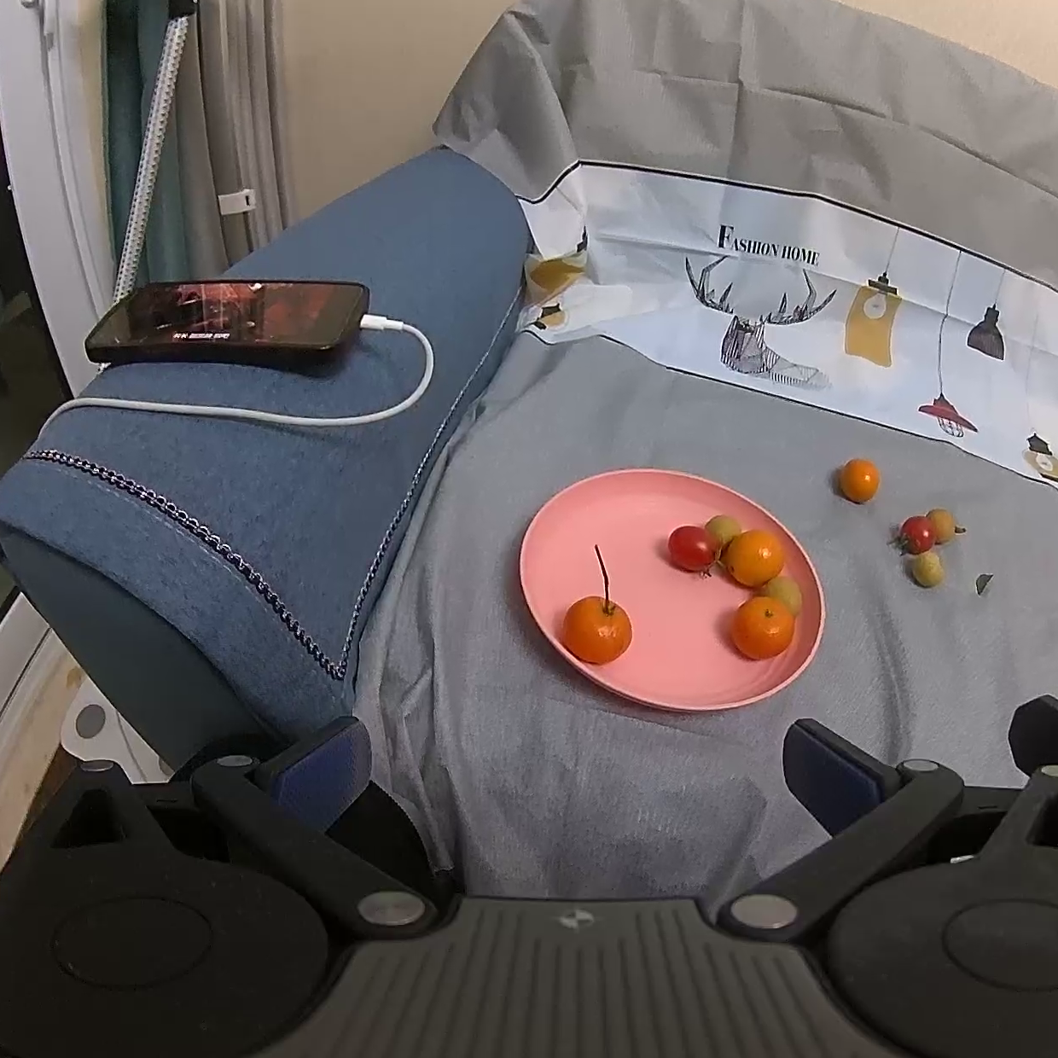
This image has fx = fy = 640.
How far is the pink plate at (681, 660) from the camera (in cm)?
40.4
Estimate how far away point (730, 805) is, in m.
0.31
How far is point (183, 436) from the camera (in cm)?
24.0
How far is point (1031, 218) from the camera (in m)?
0.56
